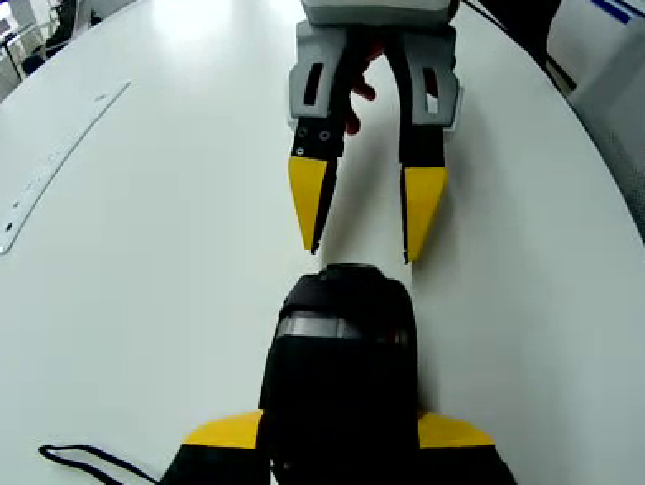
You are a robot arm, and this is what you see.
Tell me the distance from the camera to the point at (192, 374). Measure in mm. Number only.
170
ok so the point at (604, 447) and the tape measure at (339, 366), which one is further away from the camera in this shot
point at (604, 447)
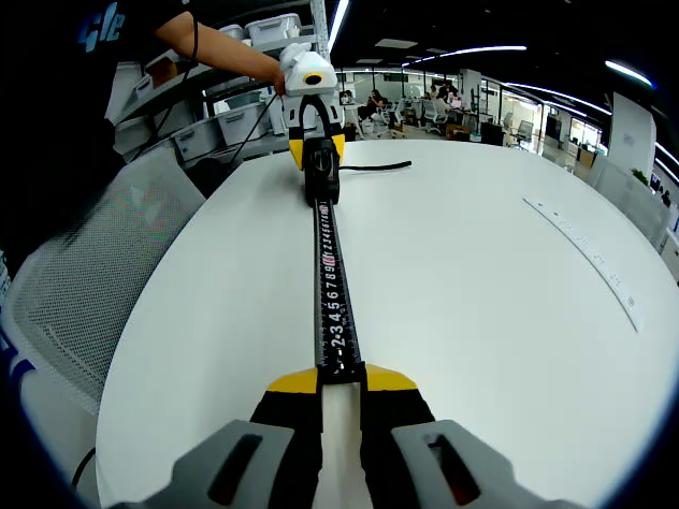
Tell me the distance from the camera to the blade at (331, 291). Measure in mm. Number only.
166
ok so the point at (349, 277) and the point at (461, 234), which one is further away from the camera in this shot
point at (461, 234)
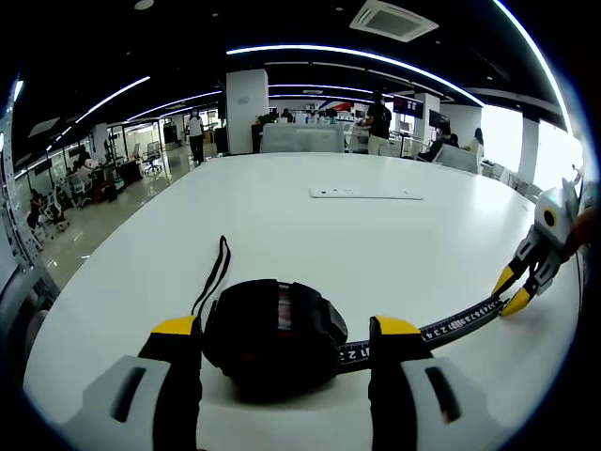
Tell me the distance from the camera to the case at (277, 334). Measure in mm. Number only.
82
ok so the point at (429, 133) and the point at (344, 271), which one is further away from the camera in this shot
point at (429, 133)
